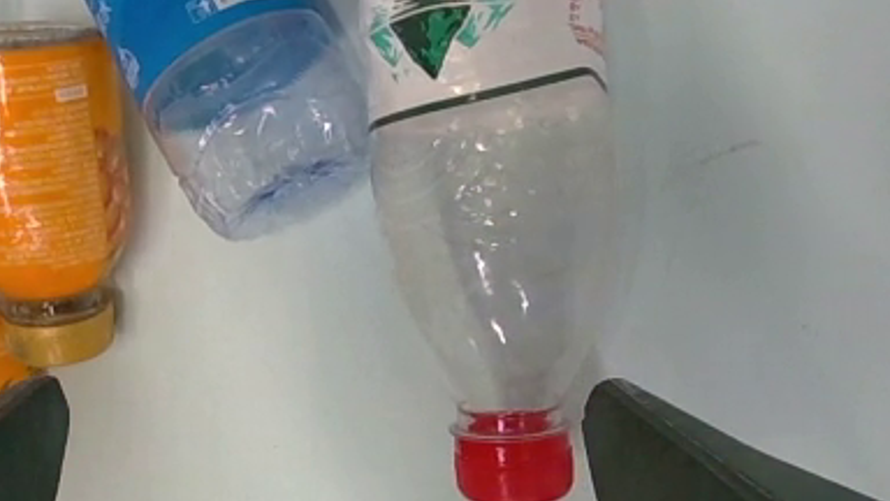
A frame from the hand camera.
To tow the blue-labelled bottle at (239, 77) over to the orange bottle at (24, 96), which way should the robot drag it, left or right?
Left
A gripper heading camera-right to come level with the orange bottle at (24, 96) halts here. Which error is this, stopped short or overshot?
Overshot
Suppose a camera move to centre the blue-labelled bottle at (239, 77) is too large. Which side of centre will the blue-labelled bottle at (239, 77) end up on, left or right?
Right
